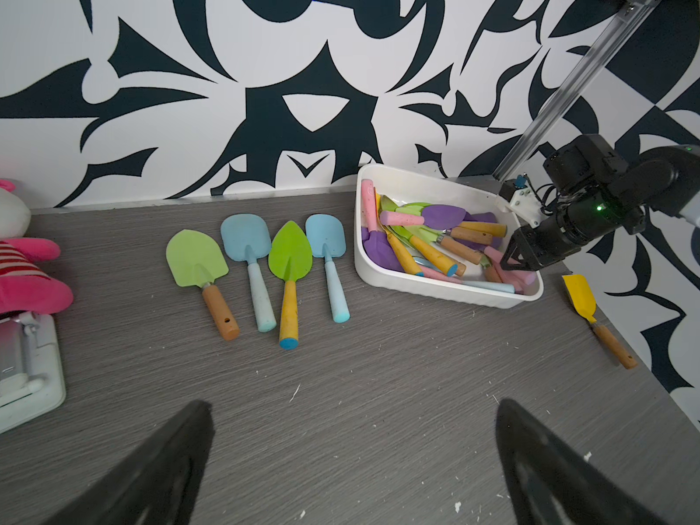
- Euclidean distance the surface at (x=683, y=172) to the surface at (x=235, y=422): 55.5 centimetres
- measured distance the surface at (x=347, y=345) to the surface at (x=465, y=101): 53.5 centimetres
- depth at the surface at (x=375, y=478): 36.9 centimetres
